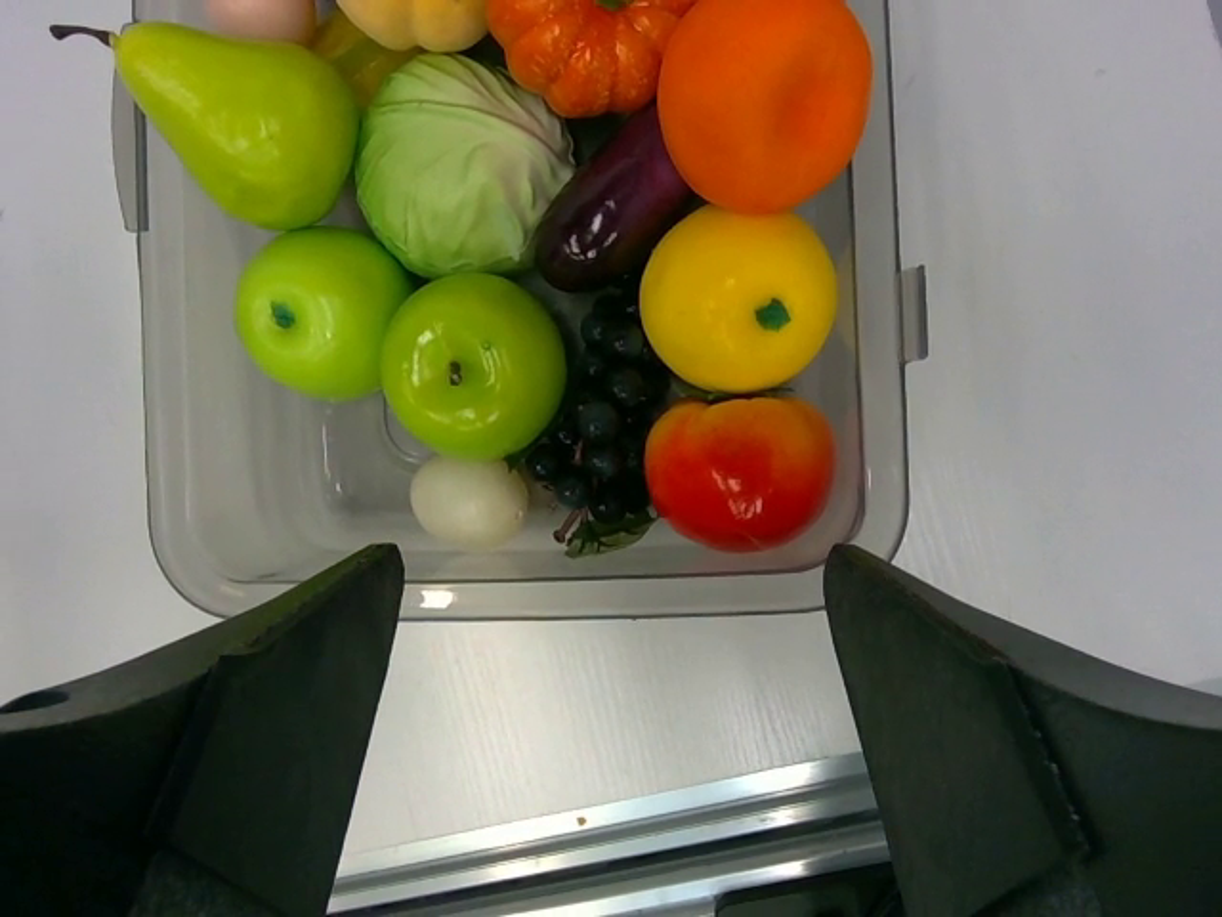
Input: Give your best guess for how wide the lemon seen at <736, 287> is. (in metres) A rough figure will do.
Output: About 0.08 m across.
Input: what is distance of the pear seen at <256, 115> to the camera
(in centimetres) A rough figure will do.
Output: I'd say 28 cm.
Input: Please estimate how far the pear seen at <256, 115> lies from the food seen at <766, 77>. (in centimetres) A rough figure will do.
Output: Approximately 19 cm.
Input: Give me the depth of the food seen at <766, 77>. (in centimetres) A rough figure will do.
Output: Approximately 23 cm.
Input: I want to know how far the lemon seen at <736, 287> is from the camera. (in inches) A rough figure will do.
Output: Approximately 11 in.
